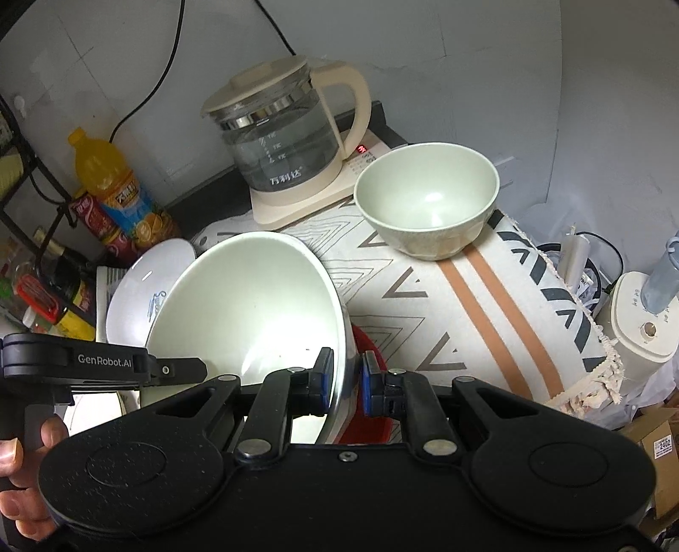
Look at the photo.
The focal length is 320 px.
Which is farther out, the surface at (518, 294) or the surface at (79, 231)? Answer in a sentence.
The surface at (79, 231) is more distant.
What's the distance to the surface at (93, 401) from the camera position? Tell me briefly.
About 32.9 centimeters.
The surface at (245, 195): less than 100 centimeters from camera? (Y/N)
Y
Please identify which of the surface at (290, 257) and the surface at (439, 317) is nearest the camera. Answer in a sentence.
The nearer one is the surface at (290, 257).
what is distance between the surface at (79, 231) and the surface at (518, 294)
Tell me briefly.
About 66.9 centimeters.
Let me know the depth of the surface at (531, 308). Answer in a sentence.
It's 26.1 centimeters away.
